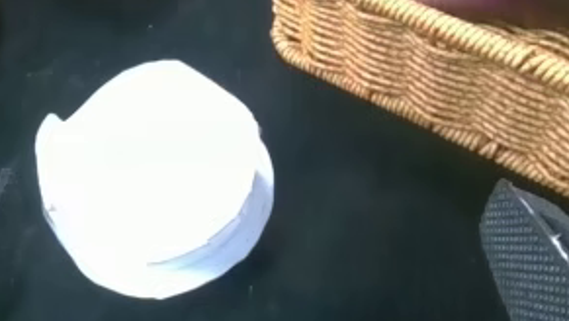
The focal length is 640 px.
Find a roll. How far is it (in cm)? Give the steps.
Position in the image: (151, 175)
Edges: (52, 233), (259, 130)
Span in pixels = √((259 − 52)² + (233 − 130)²) = 231 px
Real span ≈ 9.9 cm
Distance from the camera = focal length × real span / span in pixels = 640 × 9.9 / 231 = 27.4 cm
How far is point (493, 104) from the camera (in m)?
0.250
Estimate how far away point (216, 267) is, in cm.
27.8
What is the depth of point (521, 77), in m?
0.226
